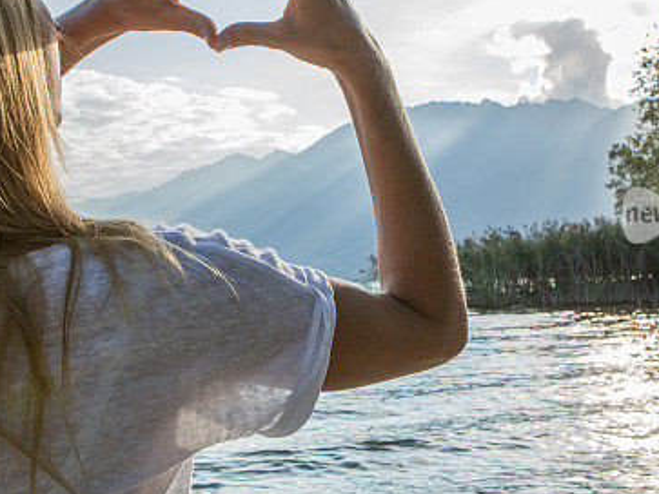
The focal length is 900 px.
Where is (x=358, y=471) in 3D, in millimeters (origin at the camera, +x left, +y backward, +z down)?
(-188, -6091, 1491)

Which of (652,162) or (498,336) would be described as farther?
(652,162)

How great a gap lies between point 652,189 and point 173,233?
1625 inches

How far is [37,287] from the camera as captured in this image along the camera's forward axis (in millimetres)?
905

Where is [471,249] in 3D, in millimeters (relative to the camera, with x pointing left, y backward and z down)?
(-4108, -26543, 65)

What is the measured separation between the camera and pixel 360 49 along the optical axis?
1.18 meters

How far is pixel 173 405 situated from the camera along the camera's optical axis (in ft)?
3.18

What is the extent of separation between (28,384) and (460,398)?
834 cm

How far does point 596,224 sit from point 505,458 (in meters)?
19.7

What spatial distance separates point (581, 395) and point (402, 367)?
26.9ft

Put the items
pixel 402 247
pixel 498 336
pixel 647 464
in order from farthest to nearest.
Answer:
pixel 498 336, pixel 647 464, pixel 402 247

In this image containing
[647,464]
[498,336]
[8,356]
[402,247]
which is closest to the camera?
[8,356]

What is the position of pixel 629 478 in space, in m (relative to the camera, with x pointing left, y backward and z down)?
(-1.79, -5.54, 1.38)

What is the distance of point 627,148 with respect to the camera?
41.9 m

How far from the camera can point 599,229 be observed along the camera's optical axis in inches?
942

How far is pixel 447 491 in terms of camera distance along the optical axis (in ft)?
17.8

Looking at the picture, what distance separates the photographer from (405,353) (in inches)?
42.5

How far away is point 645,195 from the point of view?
128 feet

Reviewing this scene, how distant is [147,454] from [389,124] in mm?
502

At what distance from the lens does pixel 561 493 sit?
5276mm

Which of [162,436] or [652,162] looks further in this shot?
[652,162]

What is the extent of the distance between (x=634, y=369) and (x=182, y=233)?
33.7ft

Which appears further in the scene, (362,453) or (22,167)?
(362,453)
